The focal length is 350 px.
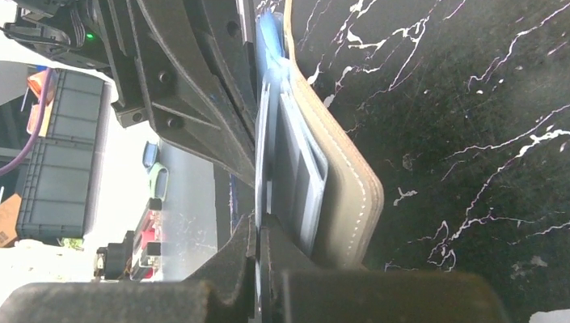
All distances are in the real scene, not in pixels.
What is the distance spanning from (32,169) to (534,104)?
8.285 feet

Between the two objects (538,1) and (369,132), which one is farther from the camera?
(369,132)

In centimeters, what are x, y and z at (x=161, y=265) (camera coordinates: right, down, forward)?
(-26.7, 22.5, 73.2)

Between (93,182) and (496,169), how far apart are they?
242.3cm

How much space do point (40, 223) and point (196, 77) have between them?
89.62 inches

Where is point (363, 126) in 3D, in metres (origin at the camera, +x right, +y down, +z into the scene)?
(0.048, -0.022, 0.223)

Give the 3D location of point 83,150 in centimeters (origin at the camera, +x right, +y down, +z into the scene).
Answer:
(-133.6, -7.0, 224.3)

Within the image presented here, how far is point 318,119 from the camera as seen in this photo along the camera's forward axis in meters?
0.12

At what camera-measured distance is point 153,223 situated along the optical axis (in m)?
0.86

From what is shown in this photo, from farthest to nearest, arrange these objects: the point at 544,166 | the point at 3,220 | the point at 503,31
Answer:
the point at 3,220, the point at 503,31, the point at 544,166

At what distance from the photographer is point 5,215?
6.637 feet

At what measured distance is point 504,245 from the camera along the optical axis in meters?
0.14

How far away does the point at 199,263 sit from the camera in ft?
1.60

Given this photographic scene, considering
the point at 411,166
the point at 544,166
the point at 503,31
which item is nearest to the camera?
the point at 544,166

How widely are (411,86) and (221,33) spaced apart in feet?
0.34

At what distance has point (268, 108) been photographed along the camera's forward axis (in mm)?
139

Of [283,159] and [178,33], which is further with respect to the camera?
[178,33]

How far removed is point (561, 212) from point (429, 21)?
112 millimetres

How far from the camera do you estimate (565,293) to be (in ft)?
0.40

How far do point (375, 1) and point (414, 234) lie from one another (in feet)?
0.49

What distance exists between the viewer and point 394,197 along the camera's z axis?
192 millimetres

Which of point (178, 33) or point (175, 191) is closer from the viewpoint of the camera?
point (178, 33)

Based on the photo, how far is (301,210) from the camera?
12.7cm
